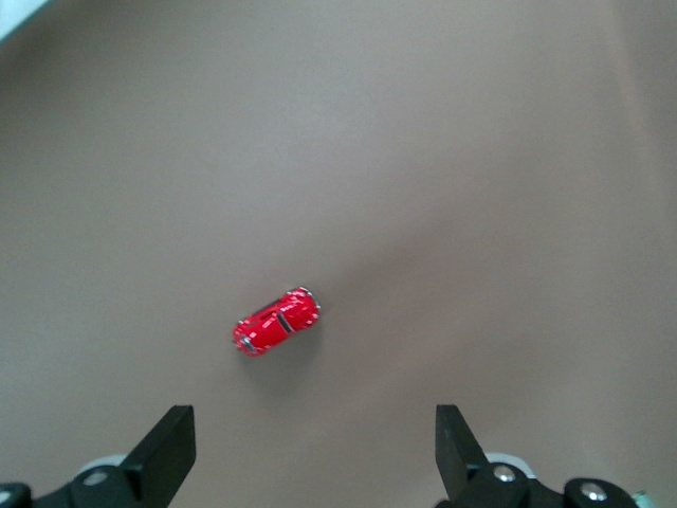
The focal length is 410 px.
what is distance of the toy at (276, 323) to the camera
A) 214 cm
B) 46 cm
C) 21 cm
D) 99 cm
B
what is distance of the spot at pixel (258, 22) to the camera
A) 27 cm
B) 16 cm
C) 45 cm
C
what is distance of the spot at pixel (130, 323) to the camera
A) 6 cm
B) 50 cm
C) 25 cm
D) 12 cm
B
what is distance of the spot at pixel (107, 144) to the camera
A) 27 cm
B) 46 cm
B
